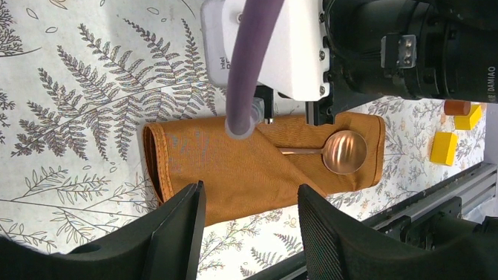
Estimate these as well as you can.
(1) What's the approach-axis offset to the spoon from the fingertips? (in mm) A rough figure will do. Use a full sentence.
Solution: Counting only the direction the gripper points, the spoon is ahead of the jaw tips by 133 mm.
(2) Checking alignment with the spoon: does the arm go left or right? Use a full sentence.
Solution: In this image, the spoon sits on the gripper's right.
